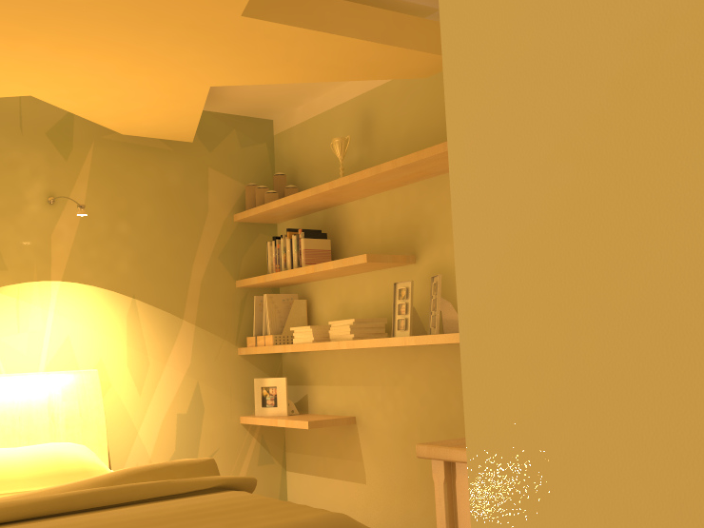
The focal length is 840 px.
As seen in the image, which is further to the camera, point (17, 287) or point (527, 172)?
point (17, 287)

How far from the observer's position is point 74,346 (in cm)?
446

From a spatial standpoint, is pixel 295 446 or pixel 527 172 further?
pixel 295 446

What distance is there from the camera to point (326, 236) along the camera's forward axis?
466 centimetres

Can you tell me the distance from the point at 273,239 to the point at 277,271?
204mm

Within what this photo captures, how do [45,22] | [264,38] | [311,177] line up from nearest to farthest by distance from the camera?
1. [45,22]
2. [264,38]
3. [311,177]

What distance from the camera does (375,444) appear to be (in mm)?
4383

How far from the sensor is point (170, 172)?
489 cm

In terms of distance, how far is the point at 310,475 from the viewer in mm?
4883

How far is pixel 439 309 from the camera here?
12.0 ft

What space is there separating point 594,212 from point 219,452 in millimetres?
4339

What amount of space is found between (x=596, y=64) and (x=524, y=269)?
21 cm

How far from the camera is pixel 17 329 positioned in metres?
4.31

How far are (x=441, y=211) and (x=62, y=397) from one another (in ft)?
6.96

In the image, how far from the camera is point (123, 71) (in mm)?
3599

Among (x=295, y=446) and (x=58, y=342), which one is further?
(x=295, y=446)

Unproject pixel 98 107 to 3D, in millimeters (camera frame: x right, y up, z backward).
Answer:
(-1225, 759, -4077)

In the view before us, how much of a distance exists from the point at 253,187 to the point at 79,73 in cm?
159

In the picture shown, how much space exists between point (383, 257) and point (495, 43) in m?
3.13

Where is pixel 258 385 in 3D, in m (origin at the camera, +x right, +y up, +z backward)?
(-0.55, -0.71, -4.92)

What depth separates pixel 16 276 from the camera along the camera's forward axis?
433cm

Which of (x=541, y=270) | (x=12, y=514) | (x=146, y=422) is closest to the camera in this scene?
(x=541, y=270)

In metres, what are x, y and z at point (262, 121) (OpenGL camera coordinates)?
(-0.56, 0.89, -5.28)
